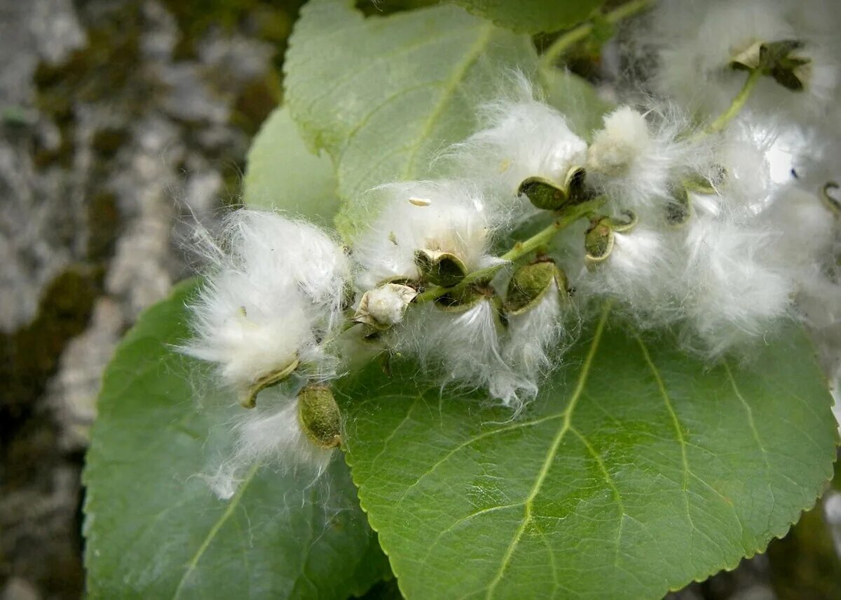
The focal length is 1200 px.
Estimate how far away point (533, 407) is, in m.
0.166
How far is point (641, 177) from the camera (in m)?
0.160
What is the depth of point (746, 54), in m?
0.174
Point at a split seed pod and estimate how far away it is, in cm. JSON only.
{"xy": [554, 192], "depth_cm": 15.5}
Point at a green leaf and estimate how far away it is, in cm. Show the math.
Position in the image: (289, 172)
Edges: (260, 129), (325, 224)
Size in pixels = sqrt((325 - 260)^2 + (224 - 129)^2) = 115 px
True size ≈ 1.9 cm
Depth = focal length * true size / size in pixels = 1200 * 1.9 / 115 = 19.8 cm
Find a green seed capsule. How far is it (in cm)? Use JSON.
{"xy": [533, 285], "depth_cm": 15.6}
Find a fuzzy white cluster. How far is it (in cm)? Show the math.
Position in the image: (268, 326)
Edges: (230, 493), (273, 215)
Size in pixels = sqrt((273 - 230)^2 + (493 - 215)^2) = 281 px
True size ≈ 3.6 cm
Depth = focal length * true size / size in pixels = 1200 * 3.6 / 281 = 15.4 cm
